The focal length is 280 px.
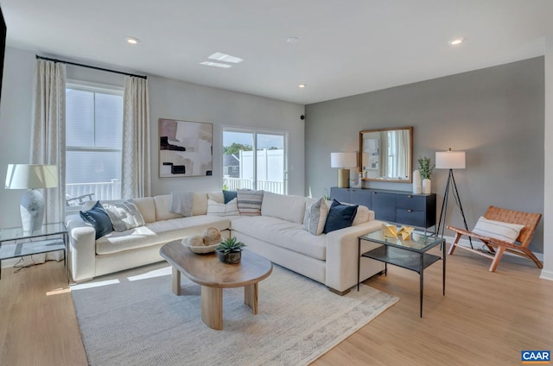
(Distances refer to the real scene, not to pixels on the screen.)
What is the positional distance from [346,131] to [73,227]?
5.04 metres

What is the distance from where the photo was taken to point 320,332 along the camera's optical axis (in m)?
2.18

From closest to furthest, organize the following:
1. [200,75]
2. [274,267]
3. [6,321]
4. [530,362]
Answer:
[530,362], [6,321], [274,267], [200,75]

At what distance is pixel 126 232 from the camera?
11.4 feet

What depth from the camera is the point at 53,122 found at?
145 inches

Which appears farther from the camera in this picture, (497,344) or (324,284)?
(324,284)

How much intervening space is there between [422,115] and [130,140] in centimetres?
487

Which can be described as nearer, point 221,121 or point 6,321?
point 6,321

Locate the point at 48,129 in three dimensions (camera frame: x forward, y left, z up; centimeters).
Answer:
(366, 298, 69)

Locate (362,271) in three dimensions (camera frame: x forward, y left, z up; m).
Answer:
(3.01, -0.92, -0.95)

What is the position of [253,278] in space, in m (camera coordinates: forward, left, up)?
(2.15, 0.18, -0.73)

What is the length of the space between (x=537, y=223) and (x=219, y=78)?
498cm

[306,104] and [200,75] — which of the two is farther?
[306,104]

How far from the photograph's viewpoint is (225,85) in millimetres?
5172

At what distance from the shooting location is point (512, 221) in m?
3.78

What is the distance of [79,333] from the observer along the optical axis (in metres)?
2.17

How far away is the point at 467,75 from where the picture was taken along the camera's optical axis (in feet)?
14.4

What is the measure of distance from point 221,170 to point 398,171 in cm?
335

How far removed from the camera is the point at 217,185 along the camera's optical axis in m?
5.43

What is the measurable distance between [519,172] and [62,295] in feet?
19.1

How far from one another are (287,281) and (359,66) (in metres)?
3.18

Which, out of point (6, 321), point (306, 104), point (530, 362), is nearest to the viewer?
point (530, 362)

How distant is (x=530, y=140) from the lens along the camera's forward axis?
3.87 m
